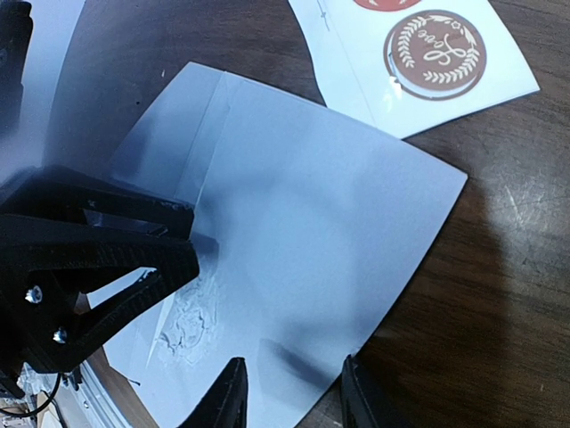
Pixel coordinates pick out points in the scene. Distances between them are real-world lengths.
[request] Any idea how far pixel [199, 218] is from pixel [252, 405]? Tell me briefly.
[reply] I'd say 8.8 cm.
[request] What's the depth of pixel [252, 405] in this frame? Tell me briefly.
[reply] About 11.5 cm.
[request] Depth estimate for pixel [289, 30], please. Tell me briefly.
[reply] I'd say 10.7 cm.
